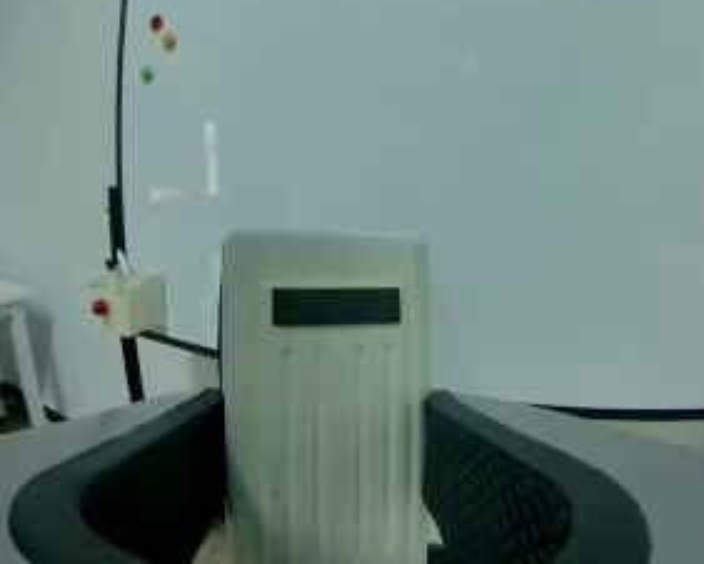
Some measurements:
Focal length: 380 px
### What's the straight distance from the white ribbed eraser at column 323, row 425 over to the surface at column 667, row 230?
53.5 cm.

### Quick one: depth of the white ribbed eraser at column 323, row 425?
8.7 cm.

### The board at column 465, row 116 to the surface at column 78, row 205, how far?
129.5 cm.

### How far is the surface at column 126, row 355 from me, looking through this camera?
80.3 cm.

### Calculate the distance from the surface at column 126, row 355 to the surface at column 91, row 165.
69.9 cm.

